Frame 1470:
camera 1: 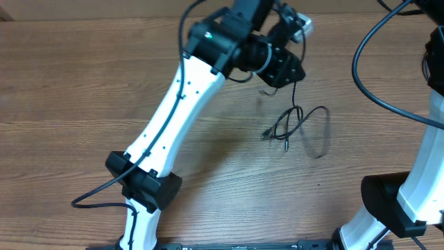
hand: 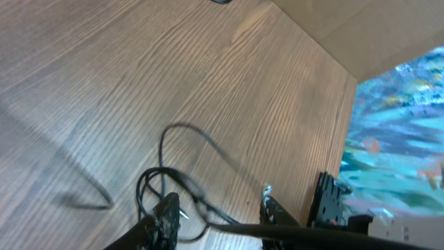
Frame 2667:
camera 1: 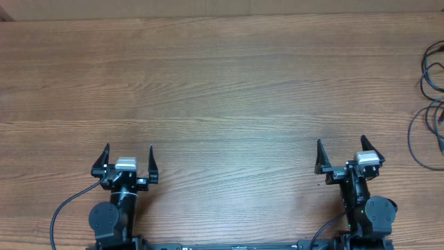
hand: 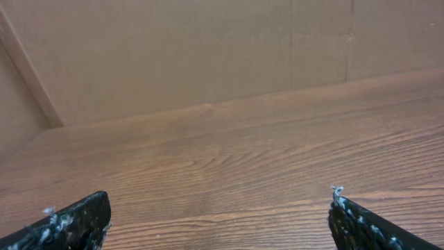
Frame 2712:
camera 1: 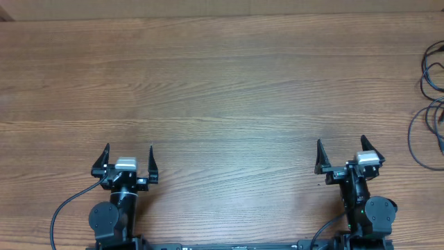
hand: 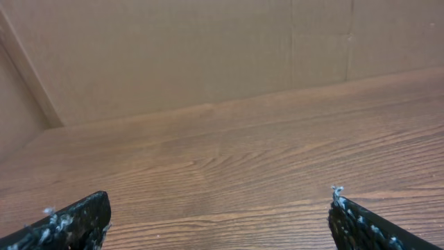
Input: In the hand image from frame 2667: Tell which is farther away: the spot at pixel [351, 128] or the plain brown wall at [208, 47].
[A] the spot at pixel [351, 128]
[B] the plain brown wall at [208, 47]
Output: B
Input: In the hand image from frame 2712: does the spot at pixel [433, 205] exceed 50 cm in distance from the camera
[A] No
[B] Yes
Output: A
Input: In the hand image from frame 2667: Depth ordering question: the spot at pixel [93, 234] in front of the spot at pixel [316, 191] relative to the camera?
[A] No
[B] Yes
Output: B
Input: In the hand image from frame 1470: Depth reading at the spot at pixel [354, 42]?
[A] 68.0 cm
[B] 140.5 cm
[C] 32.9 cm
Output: A
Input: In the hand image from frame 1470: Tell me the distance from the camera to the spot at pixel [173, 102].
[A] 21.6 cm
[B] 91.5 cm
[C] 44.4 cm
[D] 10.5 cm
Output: C
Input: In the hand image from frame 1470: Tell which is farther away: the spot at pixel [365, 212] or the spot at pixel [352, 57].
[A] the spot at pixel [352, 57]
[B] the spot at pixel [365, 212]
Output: B
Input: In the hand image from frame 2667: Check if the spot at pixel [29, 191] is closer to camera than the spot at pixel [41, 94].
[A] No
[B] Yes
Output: B
